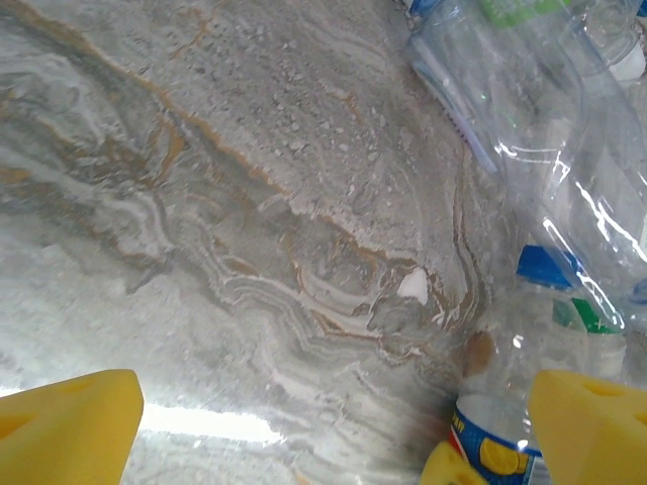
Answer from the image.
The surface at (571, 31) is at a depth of seventeen centimetres.
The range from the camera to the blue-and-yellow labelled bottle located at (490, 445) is nineteen centimetres.
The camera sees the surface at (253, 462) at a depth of eighteen centimetres.
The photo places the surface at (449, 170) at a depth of twenty-one centimetres.
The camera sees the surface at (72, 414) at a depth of seven centimetres.
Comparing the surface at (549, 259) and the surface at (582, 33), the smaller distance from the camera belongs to the surface at (582, 33).
